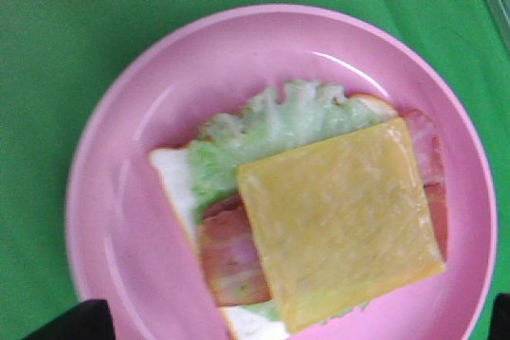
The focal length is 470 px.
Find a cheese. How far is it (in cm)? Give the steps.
Position in the image: (336, 218)
Edge pixels: (257, 252), (428, 200)
Apparent size = sqrt((428 - 257)^2 + (252 - 200)^2) = 179 px
True size ≈ 8.8 cm
Distance from the camera = focal length * true size / apparent size = 470 * 8.8 / 179 = 23.1 cm
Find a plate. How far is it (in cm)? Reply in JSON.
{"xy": [105, 189], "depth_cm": 20.8}
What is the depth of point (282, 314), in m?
0.215
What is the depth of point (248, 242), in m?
0.211
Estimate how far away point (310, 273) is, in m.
0.215
